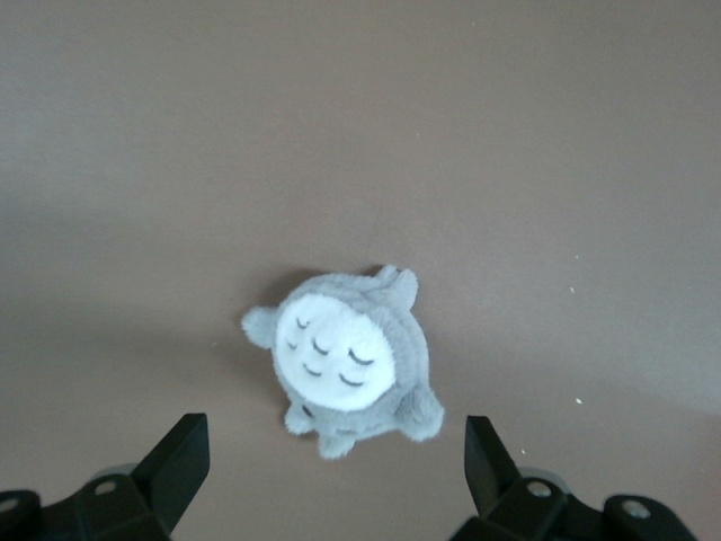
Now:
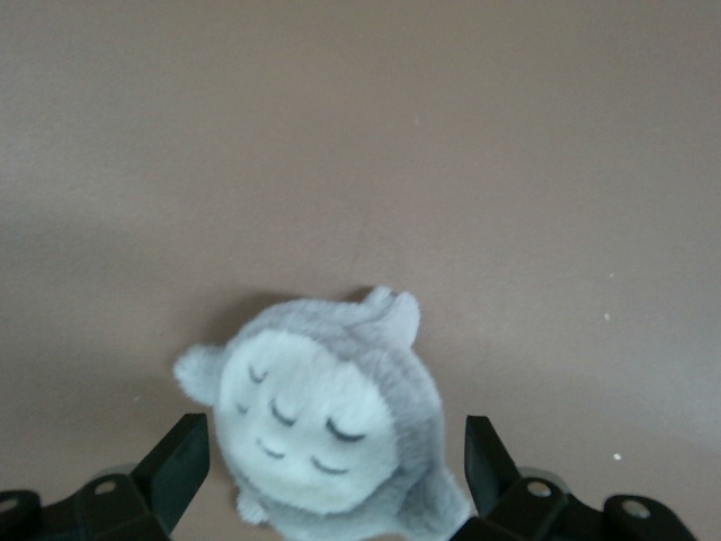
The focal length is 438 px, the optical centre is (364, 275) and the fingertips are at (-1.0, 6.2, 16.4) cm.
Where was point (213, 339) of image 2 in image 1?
[267, 303]
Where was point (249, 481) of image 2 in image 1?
[298, 393]
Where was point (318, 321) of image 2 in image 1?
[343, 288]
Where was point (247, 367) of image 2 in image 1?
[295, 319]
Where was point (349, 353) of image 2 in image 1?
[364, 308]
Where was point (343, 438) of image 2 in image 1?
[359, 362]
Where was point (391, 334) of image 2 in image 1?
[394, 297]
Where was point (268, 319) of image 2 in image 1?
[308, 287]
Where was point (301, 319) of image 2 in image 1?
[331, 286]
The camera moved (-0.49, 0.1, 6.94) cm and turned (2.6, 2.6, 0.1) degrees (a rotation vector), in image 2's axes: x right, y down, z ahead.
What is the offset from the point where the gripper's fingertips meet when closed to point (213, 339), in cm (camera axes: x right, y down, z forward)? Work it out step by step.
Match in image 1: (267, 303)
Lens distortion: small
Corrected for the turn = (267, 303) rotated by (-2.6, -2.6, -0.1) degrees = (246, 324)
Parallax in x = 246 - 213 = 33 px
Pixels from centre = 246 - 364 = -118 px
Depth = (focal length * move right - pixels from centre * move ahead) / parallax = (438 * (-0.49) - (-118) * 6.94) / 33 = (-214.62 - (-818.92)) / 33 = 604.3 / 33 = 18.3 cm
Right of the camera = (x - centre x) * depth / focal length = (213 - 364) * 18.3 / 438 = -6.3 cm
Down from the camera = (y - centre y) * depth / focal length = (339 - 275) * 18.3 / 438 = 2.7 cm
From the fingertips = (right, down, depth) - fingertips = (-6.3, 2.7, 18.3) - (-1.0, 6.2, 16.4) = (-5.3, -3.5, 1.9) cm
Between the fingers? no
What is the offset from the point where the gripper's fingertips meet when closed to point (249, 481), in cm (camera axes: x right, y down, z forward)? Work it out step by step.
Match in image 1: (298, 393)
Lens distortion: small
Corrected for the turn = (298, 393) rotated by (-2.6, -2.6, -0.1) degrees = (277, 416)
Parallax in y = 416 - 481 = -65 px
Pixels from centre = 416 - 275 = 141 px
Depth = (focal length * move down - pixels from centre * move ahead) / parallax = (438 * 0.1 - 141 * 6.94) / (-65) = (43.8 - 978.54) / (-65) = -934.74 / (-65) = 14.4 cm
Right of the camera = (x - centre x) * depth / focal length = (249 - 364) * 14.4 / 438 = -3.8 cm
Down from the camera = (y - centre y) * depth / focal length = (481 - 275) * 14.4 / 438 = 6.8 cm
From the fingertips = (right, down, depth) - fingertips = (-3.8, 6.8, 14.4) - (-1.0, 6.2, 16.4) = (-2.8, 0.6, -2.0) cm
Between the fingers? maybe
